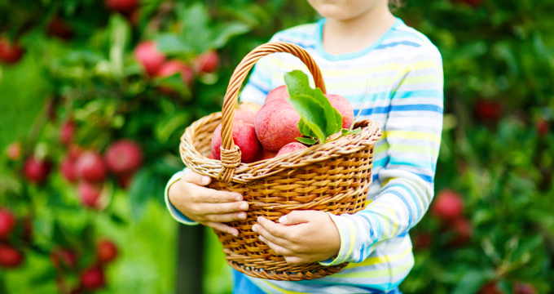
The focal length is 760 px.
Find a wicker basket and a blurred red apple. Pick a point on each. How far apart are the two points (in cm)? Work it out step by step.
Wicker basket: at (281, 177), depth ~ 99.6 cm
Blurred red apple: at (124, 157), depth ~ 155.0 cm
Difference across the image ~ 32.0 cm
Depth difference = 155.0 - 99.6 = 55.4 cm
Total distance = sqrt(difference across the image**2 + depth difference**2) = sqrt(32.0**2 + 55.4**2) = 64.0 cm
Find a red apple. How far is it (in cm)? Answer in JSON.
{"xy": [277, 125], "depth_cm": 104.3}
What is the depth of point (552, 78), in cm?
166.9
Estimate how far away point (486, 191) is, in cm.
169.4
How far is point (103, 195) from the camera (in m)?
1.668
